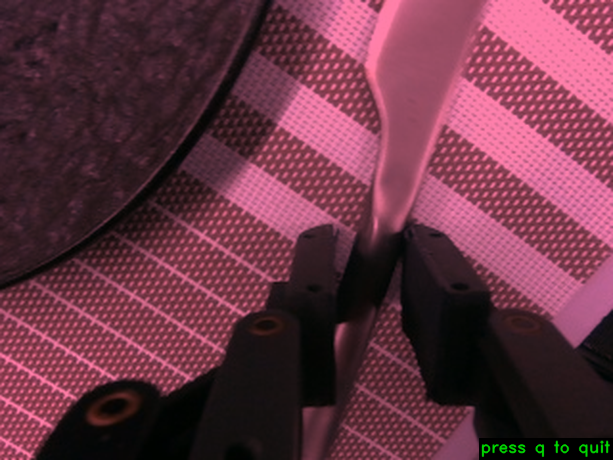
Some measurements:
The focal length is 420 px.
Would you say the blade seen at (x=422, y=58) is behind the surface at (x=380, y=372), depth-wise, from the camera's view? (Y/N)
N
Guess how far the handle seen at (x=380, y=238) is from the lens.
9.1 cm
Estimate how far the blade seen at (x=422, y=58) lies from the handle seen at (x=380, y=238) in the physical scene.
3.8 cm
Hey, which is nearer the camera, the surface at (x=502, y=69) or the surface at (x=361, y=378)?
The surface at (x=502, y=69)
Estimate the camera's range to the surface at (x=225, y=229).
11.3 cm
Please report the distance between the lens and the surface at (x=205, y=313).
12.0 cm
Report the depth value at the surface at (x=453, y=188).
10.4 cm
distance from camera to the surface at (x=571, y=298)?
10.7 cm
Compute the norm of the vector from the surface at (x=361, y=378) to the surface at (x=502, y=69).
9.0 cm
